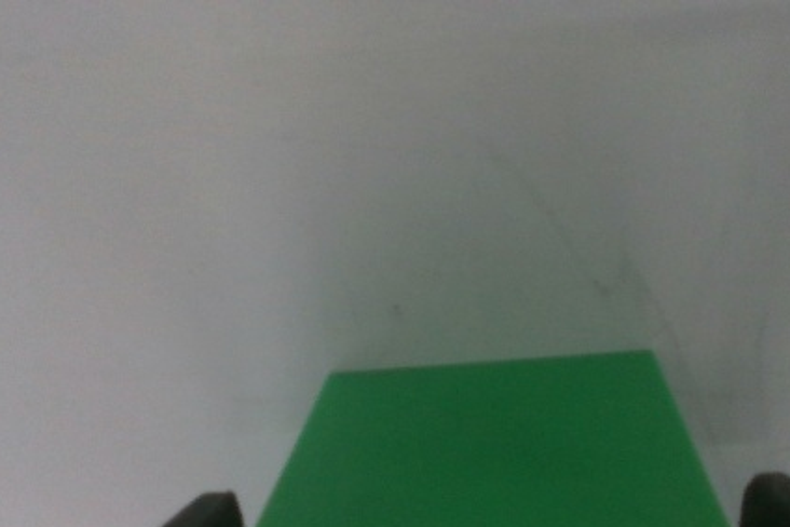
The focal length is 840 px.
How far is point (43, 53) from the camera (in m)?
0.120
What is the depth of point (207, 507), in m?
0.111
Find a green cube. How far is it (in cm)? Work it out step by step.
Location: (494, 503)
Opposite edges: (263, 511), (721, 511)
Span in pixels = 721 - 263 = 458 px
Real span ≈ 5.4 cm
Distance = focal length · real span / span in pixels = 840 · 5.4 / 458 = 9.9 cm
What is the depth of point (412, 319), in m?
0.132
